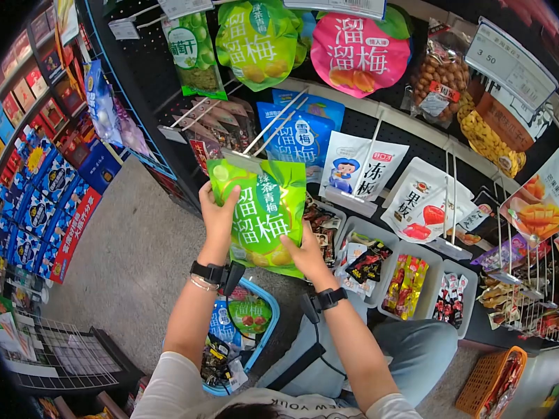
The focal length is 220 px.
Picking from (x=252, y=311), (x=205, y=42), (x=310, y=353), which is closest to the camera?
(x=205, y=42)

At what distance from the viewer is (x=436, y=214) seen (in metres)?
0.40

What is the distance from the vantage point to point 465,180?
427 mm

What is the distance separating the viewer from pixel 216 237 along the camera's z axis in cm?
37.1

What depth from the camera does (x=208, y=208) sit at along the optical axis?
39.3cm

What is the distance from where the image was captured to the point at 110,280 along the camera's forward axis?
0.96 m

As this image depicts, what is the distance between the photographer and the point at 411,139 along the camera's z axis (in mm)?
471

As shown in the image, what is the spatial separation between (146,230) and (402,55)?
1361 mm

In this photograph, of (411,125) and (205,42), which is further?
(411,125)

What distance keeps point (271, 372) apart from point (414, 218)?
0.54m

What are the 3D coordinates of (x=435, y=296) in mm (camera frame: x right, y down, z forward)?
(615, 351, 645)

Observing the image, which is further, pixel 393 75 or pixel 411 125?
pixel 411 125

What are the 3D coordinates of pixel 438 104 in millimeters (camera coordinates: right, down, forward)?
(265, -180, 258)

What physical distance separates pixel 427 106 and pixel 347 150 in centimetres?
19.4

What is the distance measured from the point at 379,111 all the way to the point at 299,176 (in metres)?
0.27

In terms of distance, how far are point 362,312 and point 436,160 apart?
0.44 metres

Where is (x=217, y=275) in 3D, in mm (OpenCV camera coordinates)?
(-114, 118, 369)

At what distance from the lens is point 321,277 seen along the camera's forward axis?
0.37m

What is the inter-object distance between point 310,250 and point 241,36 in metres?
0.38

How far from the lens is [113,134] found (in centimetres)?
35.0

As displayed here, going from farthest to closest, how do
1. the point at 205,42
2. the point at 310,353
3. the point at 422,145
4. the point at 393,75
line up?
the point at 422,145, the point at 310,353, the point at 205,42, the point at 393,75

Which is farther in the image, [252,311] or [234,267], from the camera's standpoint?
[252,311]

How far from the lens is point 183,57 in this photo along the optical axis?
33.2 centimetres
